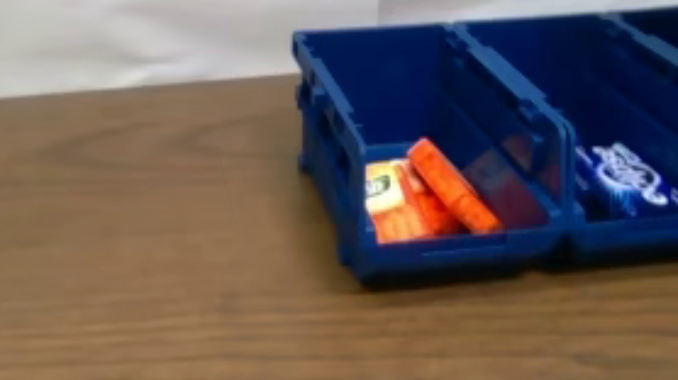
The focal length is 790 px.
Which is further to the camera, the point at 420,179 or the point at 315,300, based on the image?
the point at 420,179

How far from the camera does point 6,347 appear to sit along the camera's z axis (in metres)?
0.348

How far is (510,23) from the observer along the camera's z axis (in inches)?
20.25

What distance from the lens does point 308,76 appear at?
0.445 metres

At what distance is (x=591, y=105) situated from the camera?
0.533m

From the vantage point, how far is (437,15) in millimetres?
642

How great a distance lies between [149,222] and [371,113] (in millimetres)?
162

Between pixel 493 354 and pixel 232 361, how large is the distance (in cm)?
11.6

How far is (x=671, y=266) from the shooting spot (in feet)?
1.426

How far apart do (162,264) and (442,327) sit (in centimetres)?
14.6

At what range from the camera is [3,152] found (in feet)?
1.666

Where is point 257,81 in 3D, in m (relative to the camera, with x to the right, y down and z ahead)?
(-0.066, -0.086, 0.624)

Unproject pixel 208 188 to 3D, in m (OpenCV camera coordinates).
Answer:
(-0.081, -0.001, 0.479)

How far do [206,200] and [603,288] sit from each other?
0.715 feet

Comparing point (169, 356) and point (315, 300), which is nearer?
point (169, 356)

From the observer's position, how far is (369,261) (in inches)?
15.06

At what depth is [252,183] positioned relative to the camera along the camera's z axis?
48.8cm

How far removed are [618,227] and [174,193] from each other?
242 millimetres

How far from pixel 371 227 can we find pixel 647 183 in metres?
0.162

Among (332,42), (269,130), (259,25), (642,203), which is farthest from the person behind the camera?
(259,25)

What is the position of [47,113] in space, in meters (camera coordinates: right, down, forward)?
(-0.216, -0.058, 0.563)

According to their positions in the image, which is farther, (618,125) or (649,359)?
(618,125)

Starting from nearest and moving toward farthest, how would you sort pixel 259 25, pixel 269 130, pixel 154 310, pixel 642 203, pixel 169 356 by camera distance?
pixel 169 356 → pixel 154 310 → pixel 642 203 → pixel 269 130 → pixel 259 25
